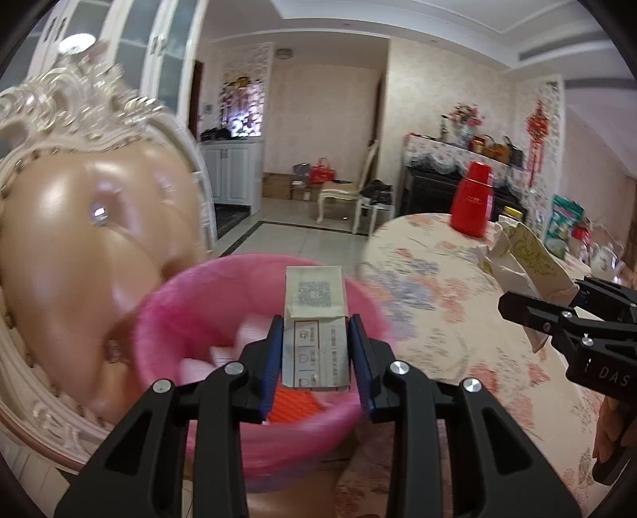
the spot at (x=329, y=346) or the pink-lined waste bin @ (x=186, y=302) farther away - The pink-lined waste bin @ (x=186, y=302)
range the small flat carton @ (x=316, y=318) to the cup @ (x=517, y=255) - 0.140 metres
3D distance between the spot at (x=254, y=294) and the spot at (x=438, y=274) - 0.319 metres
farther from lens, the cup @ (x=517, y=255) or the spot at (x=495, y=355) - The spot at (x=495, y=355)
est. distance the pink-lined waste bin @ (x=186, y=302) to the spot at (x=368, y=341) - 0.235 metres
